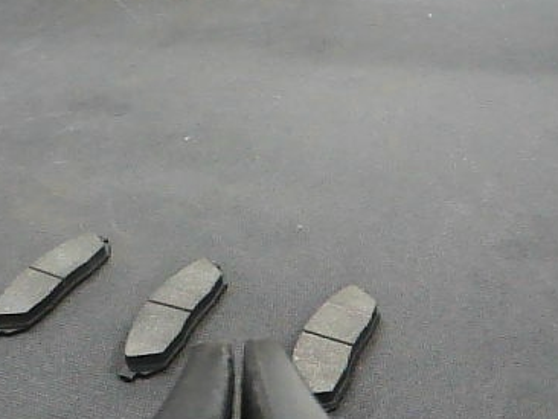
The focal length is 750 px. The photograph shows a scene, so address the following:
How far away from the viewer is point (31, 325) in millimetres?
488

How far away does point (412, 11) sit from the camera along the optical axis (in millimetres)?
988

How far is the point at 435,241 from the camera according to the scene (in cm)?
55.6

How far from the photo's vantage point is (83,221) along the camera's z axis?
590 mm

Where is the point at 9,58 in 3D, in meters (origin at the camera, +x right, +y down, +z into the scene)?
(-0.326, -0.183, 0.896)

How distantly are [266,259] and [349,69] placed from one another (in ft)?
1.180

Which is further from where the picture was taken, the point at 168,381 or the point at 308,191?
the point at 308,191

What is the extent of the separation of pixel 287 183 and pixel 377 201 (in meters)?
0.078

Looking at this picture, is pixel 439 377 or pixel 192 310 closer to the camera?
pixel 439 377

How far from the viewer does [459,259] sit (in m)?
0.536

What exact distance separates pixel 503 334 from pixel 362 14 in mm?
614

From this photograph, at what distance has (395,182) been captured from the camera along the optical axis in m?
0.627

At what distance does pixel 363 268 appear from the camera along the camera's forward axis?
0.530 m

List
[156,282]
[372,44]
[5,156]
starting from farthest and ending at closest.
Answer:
[372,44]
[5,156]
[156,282]

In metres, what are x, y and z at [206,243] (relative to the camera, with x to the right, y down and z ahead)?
(-0.055, 0.025, 0.562)

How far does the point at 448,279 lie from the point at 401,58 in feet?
1.316

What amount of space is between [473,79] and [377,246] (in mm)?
324

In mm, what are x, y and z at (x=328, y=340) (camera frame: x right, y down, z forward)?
(29, 78, 450)

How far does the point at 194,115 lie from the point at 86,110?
116 millimetres

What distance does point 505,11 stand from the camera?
97.5 cm

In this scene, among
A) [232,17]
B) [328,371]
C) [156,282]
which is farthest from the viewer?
[232,17]

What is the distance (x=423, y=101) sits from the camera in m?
0.757

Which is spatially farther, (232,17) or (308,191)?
(232,17)
